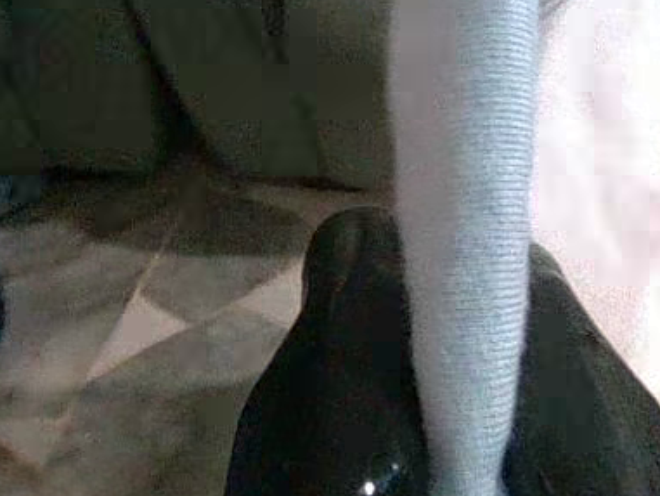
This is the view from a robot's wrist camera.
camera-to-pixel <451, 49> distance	2.3 in
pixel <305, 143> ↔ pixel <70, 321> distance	14.5 in
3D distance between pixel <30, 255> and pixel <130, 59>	12.8 in
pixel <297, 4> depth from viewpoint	26.9 in
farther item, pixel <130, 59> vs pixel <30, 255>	pixel <30, 255>
